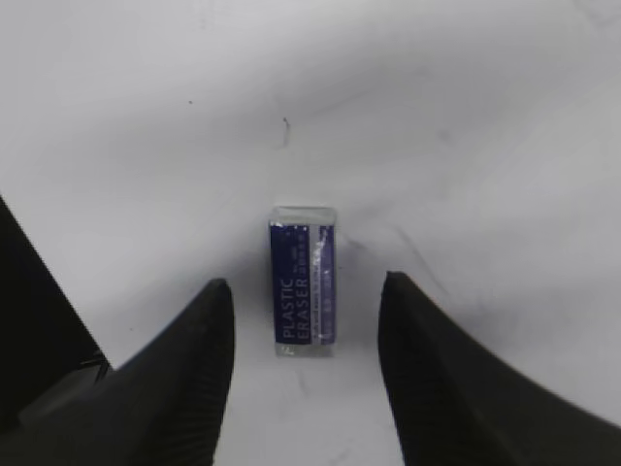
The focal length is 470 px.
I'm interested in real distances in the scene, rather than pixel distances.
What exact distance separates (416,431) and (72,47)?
0.434ft

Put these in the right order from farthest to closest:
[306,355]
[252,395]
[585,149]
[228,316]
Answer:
[252,395], [306,355], [585,149], [228,316]

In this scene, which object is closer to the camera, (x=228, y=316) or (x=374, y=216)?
(x=228, y=316)

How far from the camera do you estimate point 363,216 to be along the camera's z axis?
14.7 centimetres

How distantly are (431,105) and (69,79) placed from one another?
0.104m

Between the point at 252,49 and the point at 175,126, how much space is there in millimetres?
32

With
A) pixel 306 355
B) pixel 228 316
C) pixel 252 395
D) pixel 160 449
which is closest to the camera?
pixel 160 449

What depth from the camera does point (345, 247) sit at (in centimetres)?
15.1

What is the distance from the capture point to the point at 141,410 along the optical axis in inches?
2.60

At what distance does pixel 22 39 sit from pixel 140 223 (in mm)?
62

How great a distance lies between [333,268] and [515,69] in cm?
7.5

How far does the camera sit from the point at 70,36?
13.4 cm

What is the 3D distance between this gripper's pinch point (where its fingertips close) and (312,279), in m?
0.025

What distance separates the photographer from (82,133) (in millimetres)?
145

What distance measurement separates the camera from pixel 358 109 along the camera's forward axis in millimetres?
135

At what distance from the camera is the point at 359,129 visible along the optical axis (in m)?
0.137

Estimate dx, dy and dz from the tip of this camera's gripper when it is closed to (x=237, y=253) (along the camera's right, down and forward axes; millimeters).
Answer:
(-23, -13, 34)

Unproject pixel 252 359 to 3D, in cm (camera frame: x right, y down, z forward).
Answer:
(-2.1, 5.2, 17.1)

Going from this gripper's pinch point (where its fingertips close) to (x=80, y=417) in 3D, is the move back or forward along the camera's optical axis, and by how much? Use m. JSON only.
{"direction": "back", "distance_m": 0.057}

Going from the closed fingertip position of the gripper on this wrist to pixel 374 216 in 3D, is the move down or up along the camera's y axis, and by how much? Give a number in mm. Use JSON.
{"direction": "up", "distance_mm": 25}

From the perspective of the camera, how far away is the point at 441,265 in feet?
0.496

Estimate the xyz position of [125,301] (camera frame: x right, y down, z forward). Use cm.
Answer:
(-6.5, 3.0, 16.6)

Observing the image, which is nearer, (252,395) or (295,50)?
(295,50)

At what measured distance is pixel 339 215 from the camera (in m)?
0.147

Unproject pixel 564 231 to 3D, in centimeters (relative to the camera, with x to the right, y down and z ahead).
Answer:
(7.5, 0.5, 14.4)

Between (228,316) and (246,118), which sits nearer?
(228,316)
